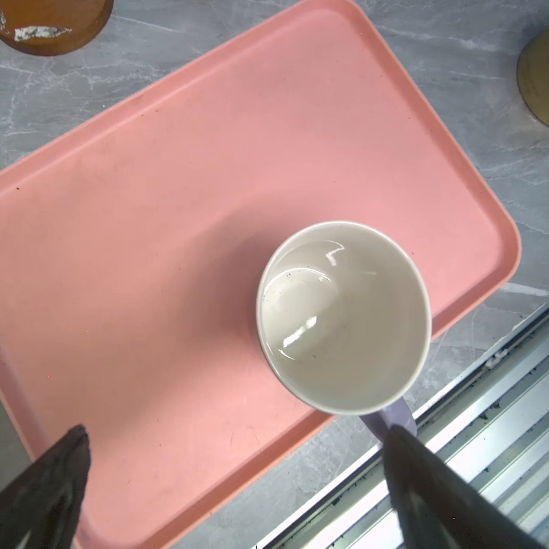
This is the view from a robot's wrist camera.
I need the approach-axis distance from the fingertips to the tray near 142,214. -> 17.1 cm
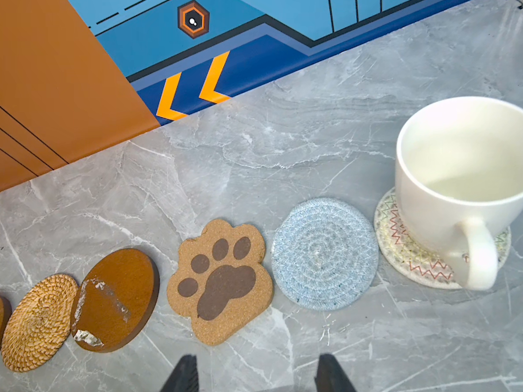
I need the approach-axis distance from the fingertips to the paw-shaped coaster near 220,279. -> 18.1 cm
